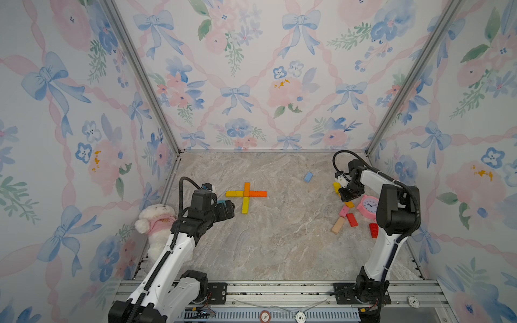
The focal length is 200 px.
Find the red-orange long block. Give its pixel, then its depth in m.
(252, 193), 1.026 m
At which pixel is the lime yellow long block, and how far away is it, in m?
(245, 202), 0.997 m
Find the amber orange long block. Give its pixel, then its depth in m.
(247, 188), 1.054 m
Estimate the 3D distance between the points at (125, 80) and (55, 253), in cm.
63.7
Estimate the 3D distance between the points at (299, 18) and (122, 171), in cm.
88.9
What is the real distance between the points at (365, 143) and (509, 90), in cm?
67.7
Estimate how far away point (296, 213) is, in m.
0.966
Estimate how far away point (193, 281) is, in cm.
63.5
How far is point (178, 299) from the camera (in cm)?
53.5
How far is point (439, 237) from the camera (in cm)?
77.0
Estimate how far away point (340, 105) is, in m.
1.033
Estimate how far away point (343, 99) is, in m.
1.004
